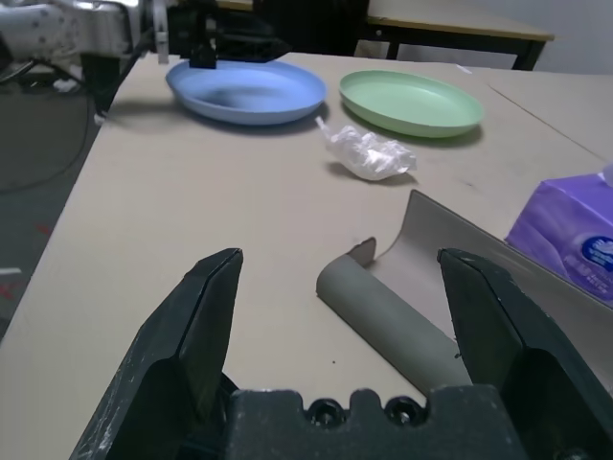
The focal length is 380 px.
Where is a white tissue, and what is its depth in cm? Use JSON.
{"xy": [374, 158], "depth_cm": 34.6}
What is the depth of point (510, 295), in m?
0.091
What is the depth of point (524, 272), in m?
0.219
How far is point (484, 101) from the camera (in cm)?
60.6
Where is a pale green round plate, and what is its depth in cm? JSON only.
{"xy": [409, 104], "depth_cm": 51.9}
